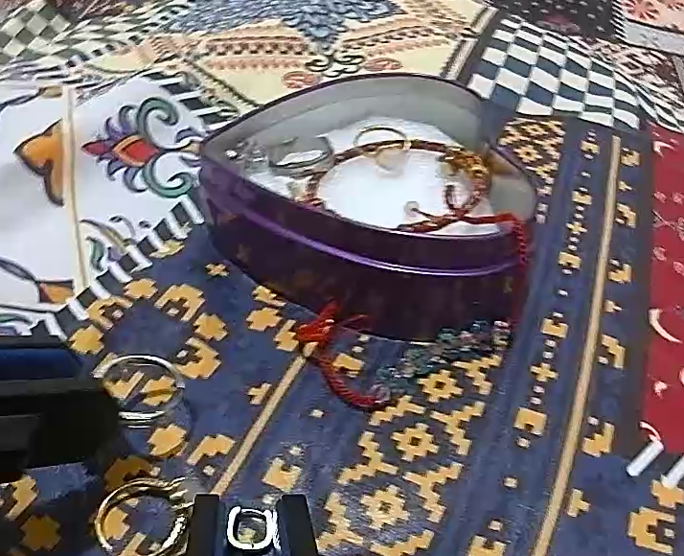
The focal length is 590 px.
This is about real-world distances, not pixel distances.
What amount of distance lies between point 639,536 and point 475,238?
78 millimetres

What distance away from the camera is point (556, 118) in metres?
0.247

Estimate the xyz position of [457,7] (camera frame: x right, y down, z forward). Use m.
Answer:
(0.072, -0.158, 0.317)

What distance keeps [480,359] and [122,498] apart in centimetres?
9.5

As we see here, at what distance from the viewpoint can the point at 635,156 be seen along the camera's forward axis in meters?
0.226

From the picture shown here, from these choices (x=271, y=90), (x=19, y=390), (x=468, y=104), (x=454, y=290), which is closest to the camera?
(x=19, y=390)

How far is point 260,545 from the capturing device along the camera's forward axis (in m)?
0.108

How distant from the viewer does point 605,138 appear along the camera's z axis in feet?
0.769

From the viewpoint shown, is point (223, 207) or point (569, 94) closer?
point (223, 207)

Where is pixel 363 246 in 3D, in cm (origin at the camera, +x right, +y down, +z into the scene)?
(0.5, -0.8, 14.6)

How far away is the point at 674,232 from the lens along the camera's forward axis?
195mm

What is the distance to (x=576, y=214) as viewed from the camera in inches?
7.94

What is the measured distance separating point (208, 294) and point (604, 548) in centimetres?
12.4

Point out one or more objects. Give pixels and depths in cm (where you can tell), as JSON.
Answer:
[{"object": "teal beaded chain", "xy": [439, 349]}, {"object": "small silver ring", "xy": [247, 528]}, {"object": "silver hoop", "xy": [148, 382]}, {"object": "purple heart-shaped tin", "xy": [358, 271], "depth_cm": 14.9}, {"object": "gold ring", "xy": [143, 518]}]

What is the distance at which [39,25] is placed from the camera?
1.390 ft

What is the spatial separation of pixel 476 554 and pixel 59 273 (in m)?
0.139

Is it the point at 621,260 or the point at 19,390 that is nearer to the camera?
the point at 19,390

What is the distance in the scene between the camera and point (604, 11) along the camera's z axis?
539mm
